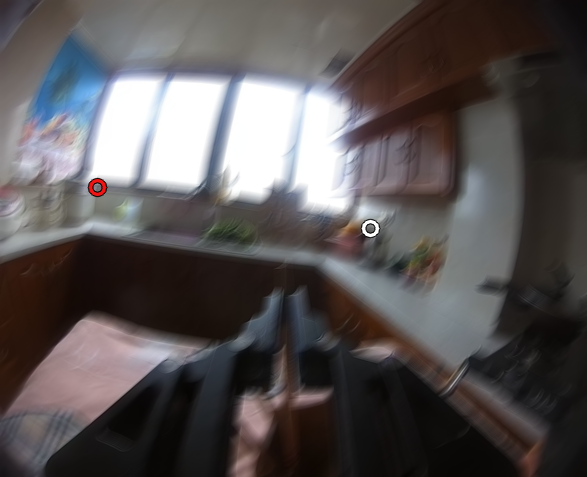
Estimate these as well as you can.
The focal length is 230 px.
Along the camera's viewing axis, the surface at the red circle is 143 cm out.
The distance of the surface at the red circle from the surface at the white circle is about 236 cm.
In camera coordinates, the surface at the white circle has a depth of 173 cm.
